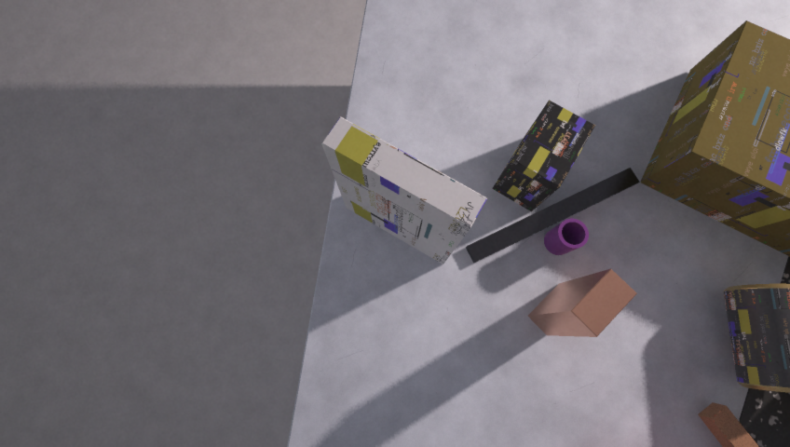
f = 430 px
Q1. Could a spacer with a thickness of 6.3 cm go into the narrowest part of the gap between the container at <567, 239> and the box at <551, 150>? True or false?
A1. false

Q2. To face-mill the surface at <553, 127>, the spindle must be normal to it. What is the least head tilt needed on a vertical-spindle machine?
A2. approx. 0 deg

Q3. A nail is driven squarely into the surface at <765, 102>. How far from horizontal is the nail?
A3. approx. 90 deg

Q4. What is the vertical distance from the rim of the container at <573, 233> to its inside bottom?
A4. approx. 4.3 cm

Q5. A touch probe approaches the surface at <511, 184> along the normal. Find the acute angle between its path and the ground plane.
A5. approx. 0 deg

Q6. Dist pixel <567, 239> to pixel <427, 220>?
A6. approx. 23.5 cm

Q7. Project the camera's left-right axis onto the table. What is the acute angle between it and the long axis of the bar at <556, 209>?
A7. approx. 26 deg

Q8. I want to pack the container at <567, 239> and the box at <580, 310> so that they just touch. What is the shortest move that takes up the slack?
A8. approx. 3.5 cm

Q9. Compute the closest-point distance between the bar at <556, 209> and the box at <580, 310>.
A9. approx. 6.7 cm

